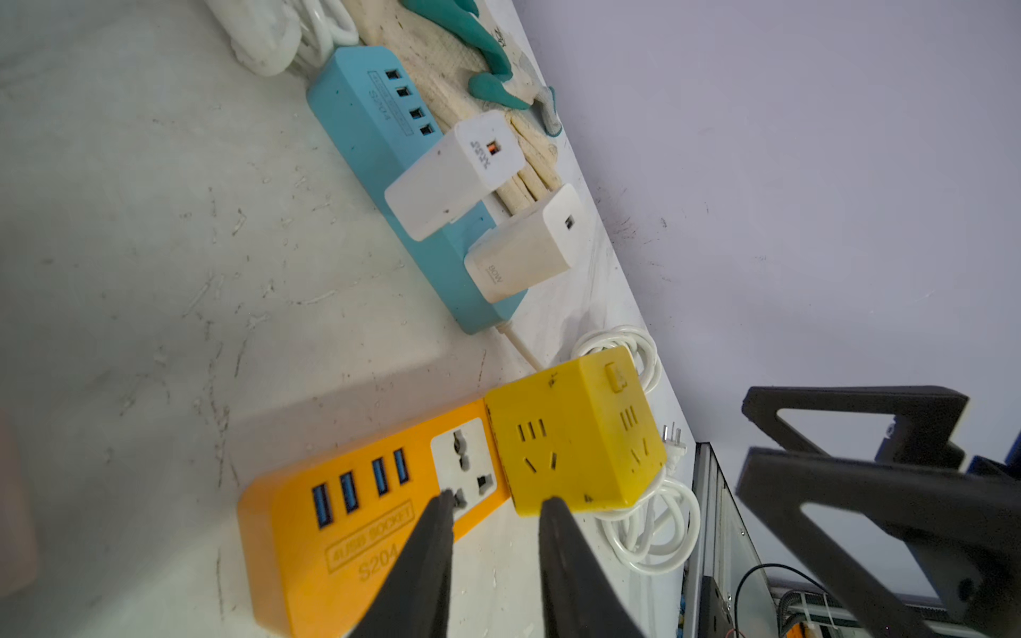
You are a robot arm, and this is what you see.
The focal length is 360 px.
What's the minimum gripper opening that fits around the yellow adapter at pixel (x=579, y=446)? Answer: 80 mm.
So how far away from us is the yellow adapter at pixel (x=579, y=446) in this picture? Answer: 153 mm.
